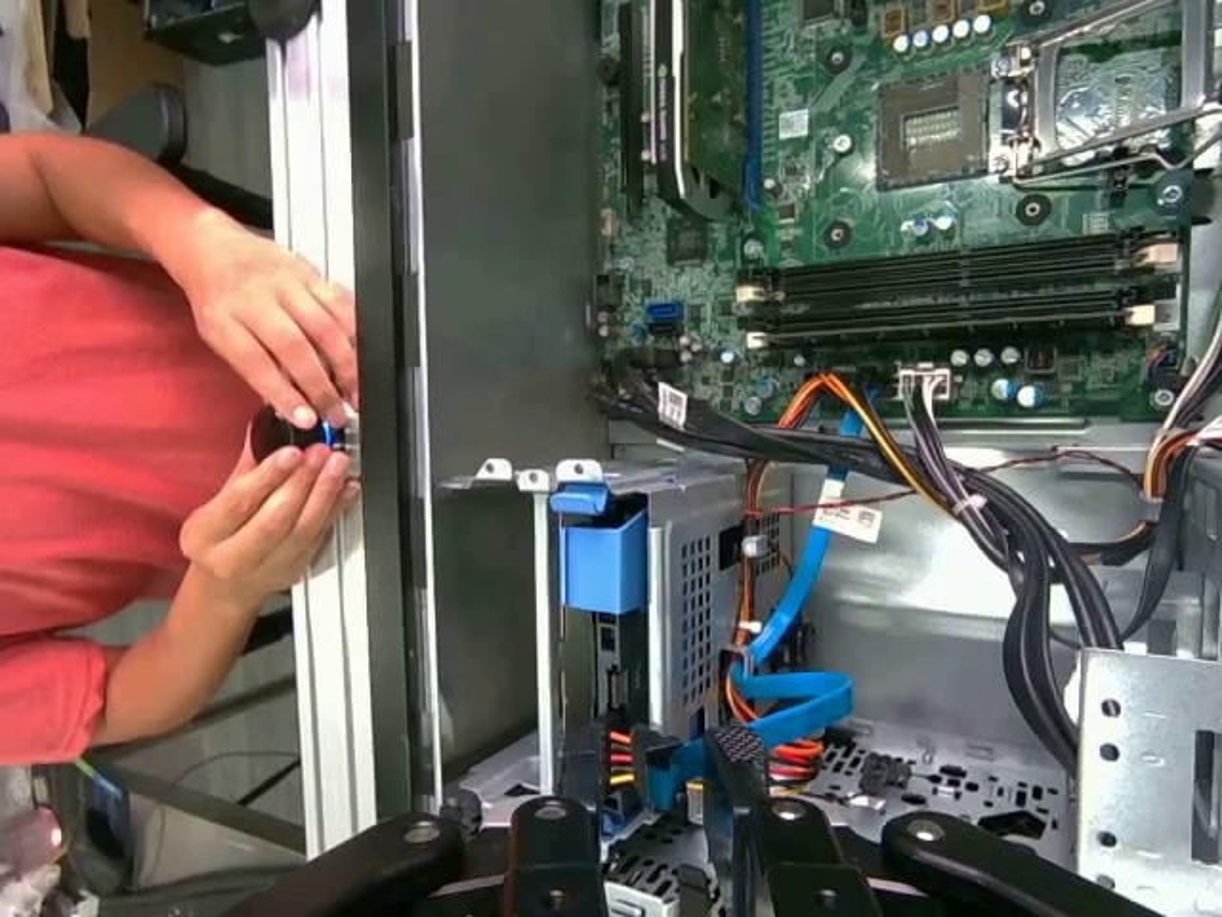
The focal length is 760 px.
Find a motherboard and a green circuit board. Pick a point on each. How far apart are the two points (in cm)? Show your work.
Motherboard: at (829, 195), depth ~ 33.2 cm
Green circuit board: at (875, 151), depth ~ 32.0 cm
Offset in the image plane ~ 2.2 cm
Depth offset = 33.2 - 32.0 = 1.2 cm
Total distance = sqrt(offset in the image plane**2 + depth offset**2) = sqrt(2.2**2 + 1.2**2) = 2.5 cm
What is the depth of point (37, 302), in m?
0.59
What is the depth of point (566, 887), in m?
0.09
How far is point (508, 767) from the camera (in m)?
0.29
